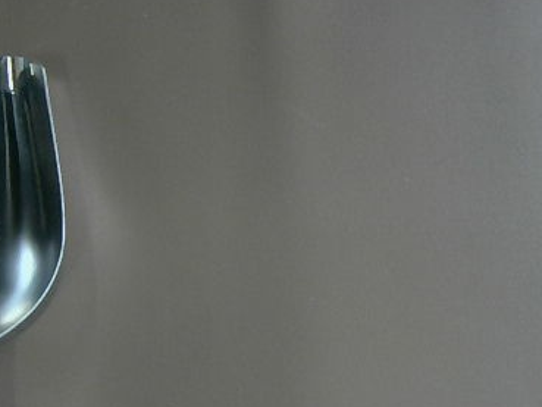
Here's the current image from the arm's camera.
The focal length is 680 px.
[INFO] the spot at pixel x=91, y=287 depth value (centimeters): 34.1
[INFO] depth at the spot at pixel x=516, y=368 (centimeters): 30.4
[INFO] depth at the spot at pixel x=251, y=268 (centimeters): 32.8
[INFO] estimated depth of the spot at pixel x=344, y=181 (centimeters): 32.4
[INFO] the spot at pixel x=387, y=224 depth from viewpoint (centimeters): 31.9
